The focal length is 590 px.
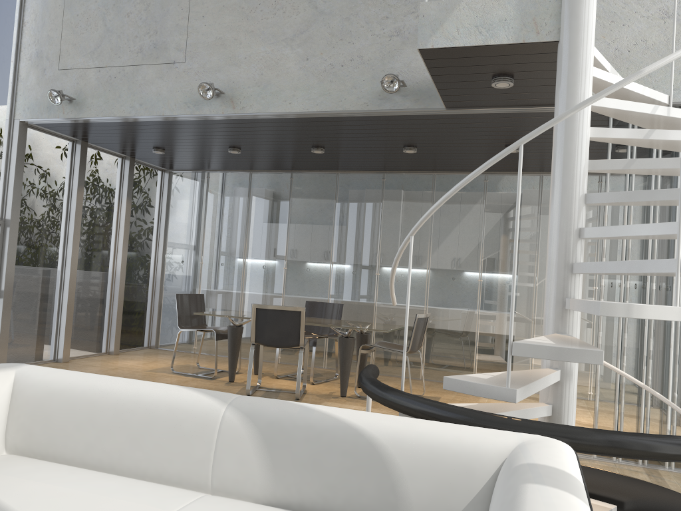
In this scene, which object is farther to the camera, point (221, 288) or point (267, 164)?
point (221, 288)

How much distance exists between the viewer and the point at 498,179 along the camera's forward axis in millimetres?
7413

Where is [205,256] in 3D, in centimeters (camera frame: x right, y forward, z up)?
(-197, 863, -1)

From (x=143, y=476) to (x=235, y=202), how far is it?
21.3 ft

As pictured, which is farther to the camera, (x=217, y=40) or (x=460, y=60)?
(x=217, y=40)

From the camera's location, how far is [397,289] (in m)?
7.74

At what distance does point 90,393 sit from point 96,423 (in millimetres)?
137

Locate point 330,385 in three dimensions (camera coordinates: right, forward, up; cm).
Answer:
(-11, 677, -149)

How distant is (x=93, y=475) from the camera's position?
2313mm

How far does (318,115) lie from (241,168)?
10.8ft

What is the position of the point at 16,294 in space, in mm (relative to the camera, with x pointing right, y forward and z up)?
(-3588, 6541, -431)

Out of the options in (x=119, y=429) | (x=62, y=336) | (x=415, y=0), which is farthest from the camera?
(x=62, y=336)

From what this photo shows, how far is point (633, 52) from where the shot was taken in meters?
4.48

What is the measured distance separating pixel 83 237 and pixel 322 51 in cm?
410

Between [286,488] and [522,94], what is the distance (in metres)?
3.45

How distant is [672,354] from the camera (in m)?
4.32

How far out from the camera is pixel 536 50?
361 centimetres

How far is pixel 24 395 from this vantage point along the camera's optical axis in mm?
2586

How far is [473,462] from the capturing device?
6.53 ft

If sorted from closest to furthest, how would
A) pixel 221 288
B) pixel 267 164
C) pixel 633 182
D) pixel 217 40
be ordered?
pixel 633 182 < pixel 217 40 < pixel 267 164 < pixel 221 288

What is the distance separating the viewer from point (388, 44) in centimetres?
509

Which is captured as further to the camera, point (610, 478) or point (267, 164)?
point (267, 164)

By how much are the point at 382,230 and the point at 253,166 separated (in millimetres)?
2003
